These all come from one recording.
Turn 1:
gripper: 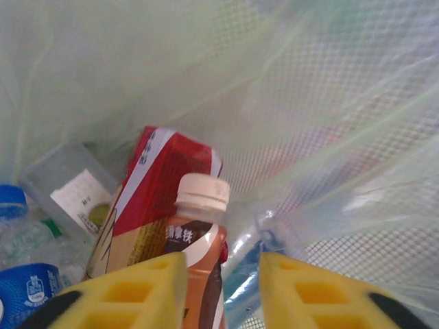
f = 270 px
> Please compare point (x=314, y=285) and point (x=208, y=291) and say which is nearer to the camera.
Point (x=314, y=285).
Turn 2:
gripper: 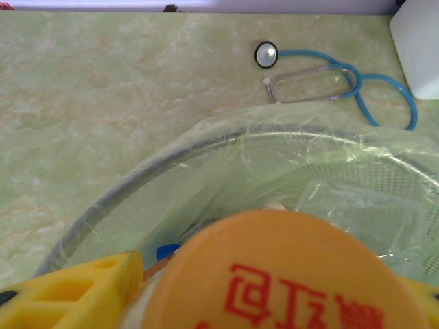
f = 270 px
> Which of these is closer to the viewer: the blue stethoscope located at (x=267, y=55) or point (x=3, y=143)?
Point (x=3, y=143).
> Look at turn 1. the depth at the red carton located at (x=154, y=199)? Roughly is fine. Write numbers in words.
Seven inches.
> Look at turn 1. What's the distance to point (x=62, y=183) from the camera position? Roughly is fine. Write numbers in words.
Eight inches.
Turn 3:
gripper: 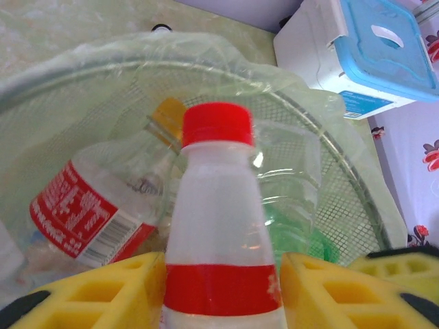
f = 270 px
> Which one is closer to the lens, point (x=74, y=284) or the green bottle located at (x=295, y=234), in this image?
Point (x=74, y=284).
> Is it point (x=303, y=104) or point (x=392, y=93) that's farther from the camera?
Point (x=392, y=93).
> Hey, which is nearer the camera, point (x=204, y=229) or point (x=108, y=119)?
Point (x=204, y=229).
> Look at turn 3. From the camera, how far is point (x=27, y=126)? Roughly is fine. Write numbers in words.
Four inches.
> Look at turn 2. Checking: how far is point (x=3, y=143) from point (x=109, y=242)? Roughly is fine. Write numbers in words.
Fifteen inches.
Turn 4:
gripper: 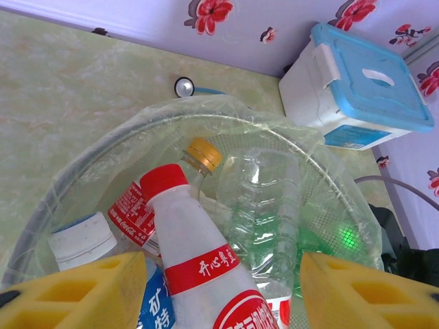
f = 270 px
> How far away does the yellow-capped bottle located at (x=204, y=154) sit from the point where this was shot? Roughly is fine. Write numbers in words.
Nine inches.
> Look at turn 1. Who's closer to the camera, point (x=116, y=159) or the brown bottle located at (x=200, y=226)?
The brown bottle located at (x=200, y=226).
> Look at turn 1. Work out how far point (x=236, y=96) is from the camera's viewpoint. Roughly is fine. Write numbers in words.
Six inches.
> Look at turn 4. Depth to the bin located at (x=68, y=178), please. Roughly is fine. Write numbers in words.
Six inches.
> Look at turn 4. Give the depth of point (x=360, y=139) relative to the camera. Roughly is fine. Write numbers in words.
Twenty-seven inches.
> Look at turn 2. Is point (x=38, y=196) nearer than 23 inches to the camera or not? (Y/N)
Y.
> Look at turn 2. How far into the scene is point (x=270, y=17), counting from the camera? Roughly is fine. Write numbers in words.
Twenty-one inches.
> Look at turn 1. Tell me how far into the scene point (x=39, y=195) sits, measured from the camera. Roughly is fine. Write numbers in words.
Eight inches.
